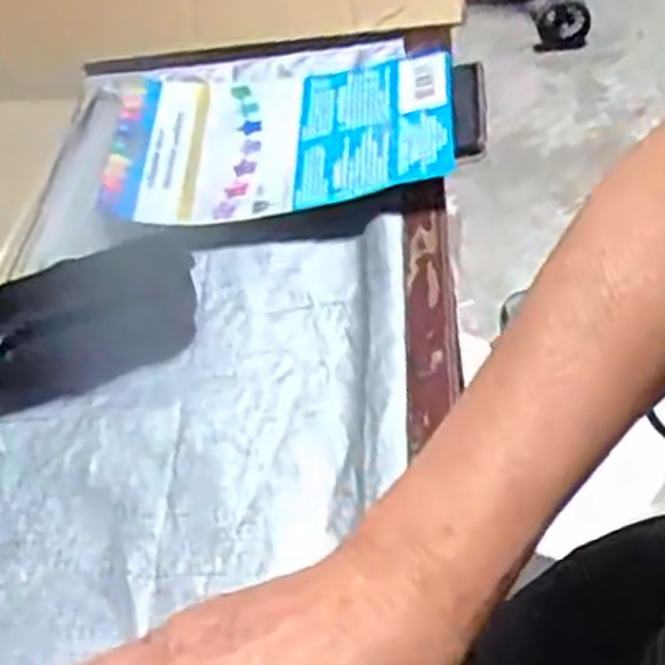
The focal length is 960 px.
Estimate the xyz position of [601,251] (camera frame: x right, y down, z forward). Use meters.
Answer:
(0.098, -0.030, 0.344)

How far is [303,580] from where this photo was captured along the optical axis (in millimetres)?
311

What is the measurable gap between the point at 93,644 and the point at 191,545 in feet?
0.168

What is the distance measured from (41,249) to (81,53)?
802 mm

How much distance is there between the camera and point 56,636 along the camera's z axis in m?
0.372

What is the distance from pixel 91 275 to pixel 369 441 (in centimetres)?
16.8

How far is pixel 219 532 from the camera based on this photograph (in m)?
0.390

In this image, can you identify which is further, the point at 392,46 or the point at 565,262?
the point at 392,46

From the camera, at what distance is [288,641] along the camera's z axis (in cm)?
28.6

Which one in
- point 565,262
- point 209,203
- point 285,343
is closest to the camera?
point 565,262

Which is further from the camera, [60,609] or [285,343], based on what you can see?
[285,343]

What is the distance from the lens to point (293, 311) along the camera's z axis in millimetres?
464

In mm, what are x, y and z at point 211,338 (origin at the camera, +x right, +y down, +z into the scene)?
(-57, 3, 461)

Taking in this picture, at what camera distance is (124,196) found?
506 mm

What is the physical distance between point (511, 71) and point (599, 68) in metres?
0.224

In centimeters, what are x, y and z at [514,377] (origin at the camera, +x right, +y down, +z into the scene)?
(6.4, 1.6, 33.4)

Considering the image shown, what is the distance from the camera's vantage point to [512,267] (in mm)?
1471

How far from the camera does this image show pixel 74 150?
54.6 cm

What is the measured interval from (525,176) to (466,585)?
4.464 ft

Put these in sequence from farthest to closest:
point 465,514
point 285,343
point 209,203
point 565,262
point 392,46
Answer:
point 392,46 > point 209,203 > point 285,343 > point 565,262 > point 465,514

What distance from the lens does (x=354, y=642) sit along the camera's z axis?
0.938 ft

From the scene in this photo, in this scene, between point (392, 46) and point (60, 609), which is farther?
point (392, 46)

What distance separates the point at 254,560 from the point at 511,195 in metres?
1.244
